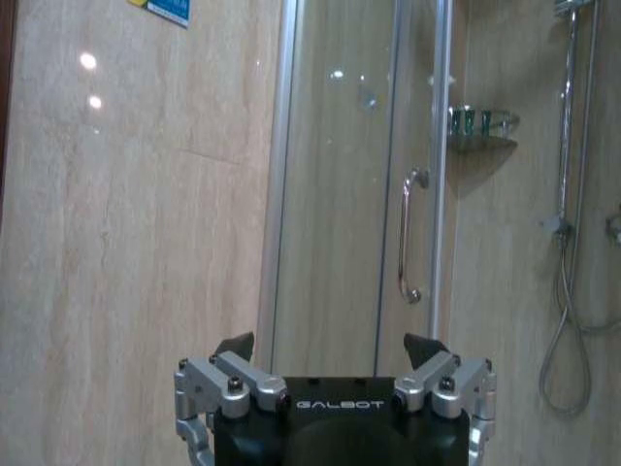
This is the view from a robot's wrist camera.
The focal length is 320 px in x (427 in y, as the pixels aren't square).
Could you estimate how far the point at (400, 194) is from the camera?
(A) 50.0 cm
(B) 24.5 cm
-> A
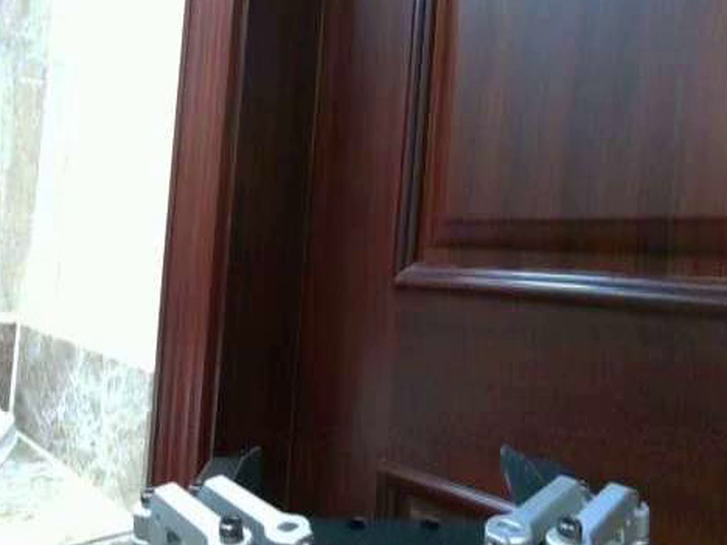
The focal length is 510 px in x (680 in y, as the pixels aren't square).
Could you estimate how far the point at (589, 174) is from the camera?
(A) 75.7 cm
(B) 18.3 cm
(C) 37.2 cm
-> C
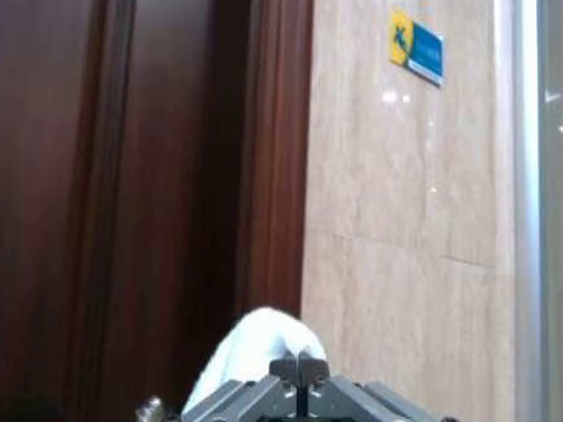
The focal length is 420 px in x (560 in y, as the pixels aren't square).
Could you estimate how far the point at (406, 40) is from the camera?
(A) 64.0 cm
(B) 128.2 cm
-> A
